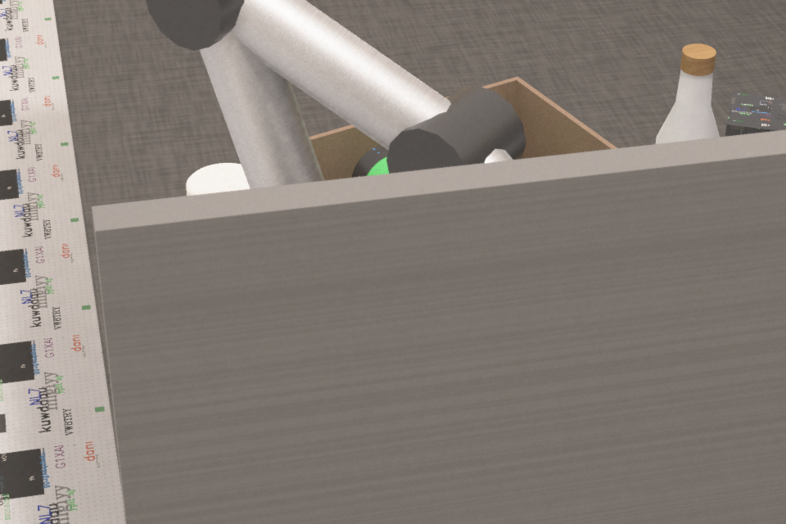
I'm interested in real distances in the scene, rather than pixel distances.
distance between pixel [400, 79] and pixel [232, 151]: 0.6 metres.
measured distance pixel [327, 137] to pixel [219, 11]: 0.4 metres.
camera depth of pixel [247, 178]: 1.4 metres.
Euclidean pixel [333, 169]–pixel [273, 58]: 0.4 metres.
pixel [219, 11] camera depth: 1.3 metres.
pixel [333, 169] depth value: 1.7 metres.
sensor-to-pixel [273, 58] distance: 1.3 metres.
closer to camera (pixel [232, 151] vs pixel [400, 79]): Pixel [400, 79].
